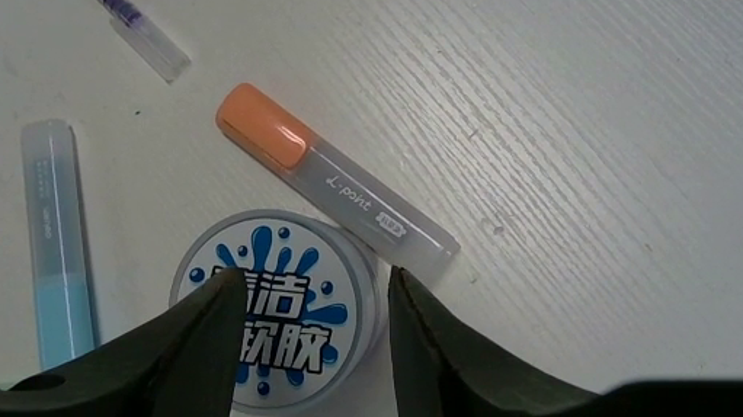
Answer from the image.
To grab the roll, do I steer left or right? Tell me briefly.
I'm going with left.

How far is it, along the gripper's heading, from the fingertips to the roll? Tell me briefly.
Roughly 1.9 centimetres.

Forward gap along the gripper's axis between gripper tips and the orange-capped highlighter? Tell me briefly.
The orange-capped highlighter: 7.6 centimetres.

